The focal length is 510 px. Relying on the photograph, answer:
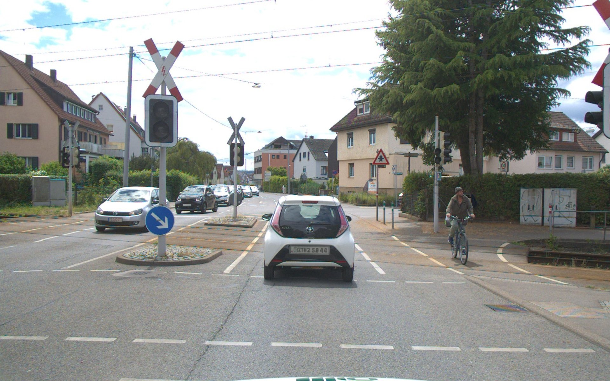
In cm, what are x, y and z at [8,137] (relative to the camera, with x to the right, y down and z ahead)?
(-2720, -429, 4629)

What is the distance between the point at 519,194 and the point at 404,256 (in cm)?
987

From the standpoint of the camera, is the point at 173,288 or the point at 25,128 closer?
the point at 173,288

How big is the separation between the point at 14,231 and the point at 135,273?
1023cm

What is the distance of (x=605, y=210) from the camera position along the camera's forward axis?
63.6 feet

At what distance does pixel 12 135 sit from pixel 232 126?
33.1 m

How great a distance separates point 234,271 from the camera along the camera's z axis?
9.82 metres

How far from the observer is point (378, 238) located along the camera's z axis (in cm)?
1709

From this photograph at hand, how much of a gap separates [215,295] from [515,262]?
25.9ft

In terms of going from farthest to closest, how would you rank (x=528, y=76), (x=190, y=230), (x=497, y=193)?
1. (x=497, y=193)
2. (x=190, y=230)
3. (x=528, y=76)

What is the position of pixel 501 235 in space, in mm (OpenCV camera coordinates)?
(6537, 1562, 17473)

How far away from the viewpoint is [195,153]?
65.8 metres

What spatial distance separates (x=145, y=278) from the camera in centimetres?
863

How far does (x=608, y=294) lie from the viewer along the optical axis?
8.10 meters

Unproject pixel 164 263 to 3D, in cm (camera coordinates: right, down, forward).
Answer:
(-289, 144, 1021)

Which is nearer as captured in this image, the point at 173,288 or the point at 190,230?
the point at 173,288

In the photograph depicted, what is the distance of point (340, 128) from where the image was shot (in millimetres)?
50299

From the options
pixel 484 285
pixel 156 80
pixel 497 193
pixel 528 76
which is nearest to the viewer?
pixel 484 285

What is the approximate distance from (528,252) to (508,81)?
259 inches

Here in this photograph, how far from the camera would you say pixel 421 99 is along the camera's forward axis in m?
18.8

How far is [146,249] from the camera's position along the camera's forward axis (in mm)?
11969

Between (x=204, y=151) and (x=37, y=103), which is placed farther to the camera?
(x=204, y=151)

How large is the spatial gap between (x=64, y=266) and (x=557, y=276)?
9964mm
